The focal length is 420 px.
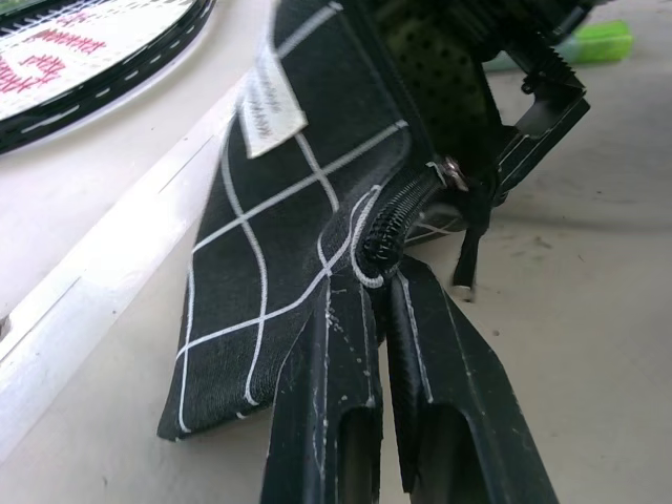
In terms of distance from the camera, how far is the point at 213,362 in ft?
0.480

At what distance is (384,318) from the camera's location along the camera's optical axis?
0.080m

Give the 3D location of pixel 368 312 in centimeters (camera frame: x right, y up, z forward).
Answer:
(0.6, -1.0, 7.2)

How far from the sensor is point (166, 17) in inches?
15.32

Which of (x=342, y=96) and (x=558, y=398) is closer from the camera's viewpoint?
(x=342, y=96)

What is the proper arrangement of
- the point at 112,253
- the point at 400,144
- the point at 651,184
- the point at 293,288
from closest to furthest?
the point at 400,144 → the point at 293,288 → the point at 651,184 → the point at 112,253

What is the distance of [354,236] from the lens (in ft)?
0.285

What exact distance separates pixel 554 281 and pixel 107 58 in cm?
38.0

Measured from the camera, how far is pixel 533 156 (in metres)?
0.138

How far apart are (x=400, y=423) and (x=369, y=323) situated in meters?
0.017

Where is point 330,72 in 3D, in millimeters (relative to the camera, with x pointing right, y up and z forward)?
(-2, 48, 109)

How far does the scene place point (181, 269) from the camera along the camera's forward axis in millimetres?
199

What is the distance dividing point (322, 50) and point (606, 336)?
135mm

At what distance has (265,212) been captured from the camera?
14.0 centimetres

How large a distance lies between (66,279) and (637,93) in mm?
324

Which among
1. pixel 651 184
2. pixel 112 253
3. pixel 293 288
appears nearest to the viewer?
pixel 293 288

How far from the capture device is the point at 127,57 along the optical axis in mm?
317

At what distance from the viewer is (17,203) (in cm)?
25.6

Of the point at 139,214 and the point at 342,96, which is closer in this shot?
the point at 342,96

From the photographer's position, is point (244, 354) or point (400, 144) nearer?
point (400, 144)

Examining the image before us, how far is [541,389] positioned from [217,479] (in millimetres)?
111

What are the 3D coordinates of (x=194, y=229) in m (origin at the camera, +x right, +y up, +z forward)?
(-0.074, 0.013, 0.216)

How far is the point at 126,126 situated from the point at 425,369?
0.308 meters
